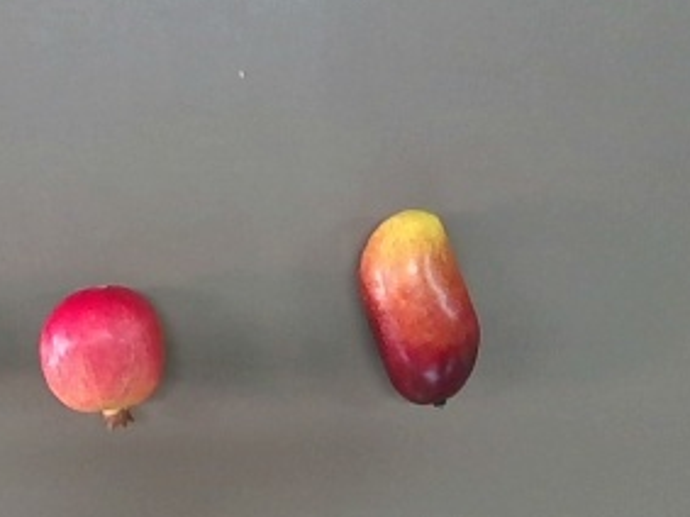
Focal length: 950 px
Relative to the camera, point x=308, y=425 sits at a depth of 0.639 meters.
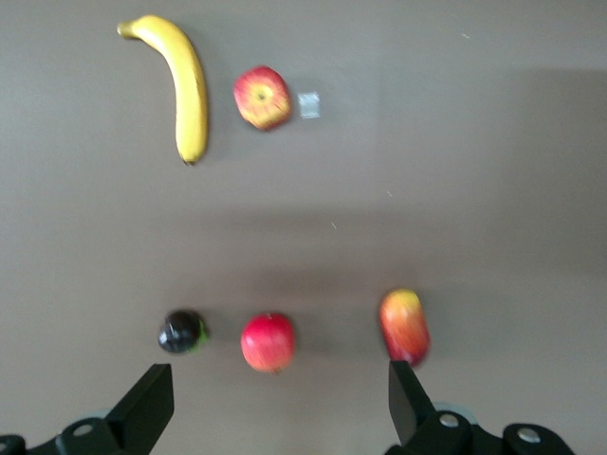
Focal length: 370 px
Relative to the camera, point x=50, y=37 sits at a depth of 0.475 meters.
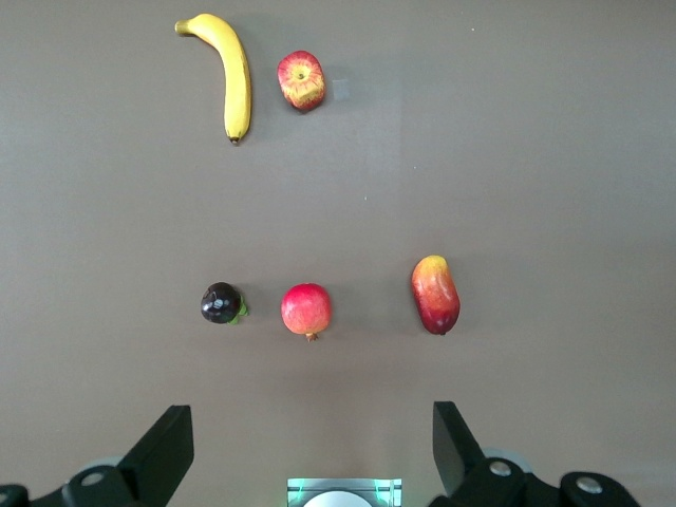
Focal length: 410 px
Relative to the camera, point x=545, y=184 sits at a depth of 0.631 meters.
